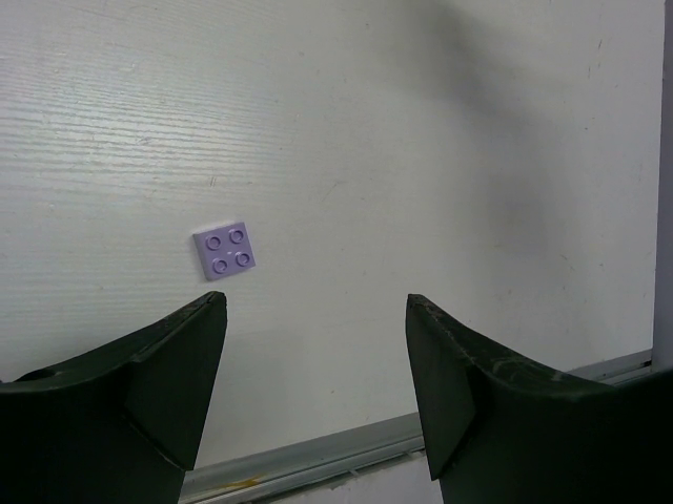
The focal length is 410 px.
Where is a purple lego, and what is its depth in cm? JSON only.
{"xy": [225, 252], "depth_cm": 27.3}
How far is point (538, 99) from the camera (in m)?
0.454
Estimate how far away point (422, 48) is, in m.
0.370
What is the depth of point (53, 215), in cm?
24.1
